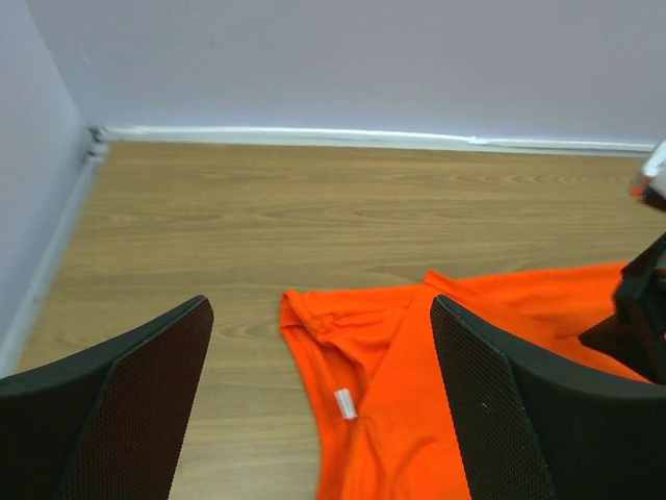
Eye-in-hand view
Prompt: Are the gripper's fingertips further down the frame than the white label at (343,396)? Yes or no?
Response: No.

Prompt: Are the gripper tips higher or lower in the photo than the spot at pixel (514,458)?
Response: Higher.

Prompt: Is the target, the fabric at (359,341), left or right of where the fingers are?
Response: Right.

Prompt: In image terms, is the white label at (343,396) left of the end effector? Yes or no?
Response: No.

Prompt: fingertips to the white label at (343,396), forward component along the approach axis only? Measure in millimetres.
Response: 58 millimetres.

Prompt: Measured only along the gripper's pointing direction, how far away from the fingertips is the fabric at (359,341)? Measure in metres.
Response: 0.116 metres.

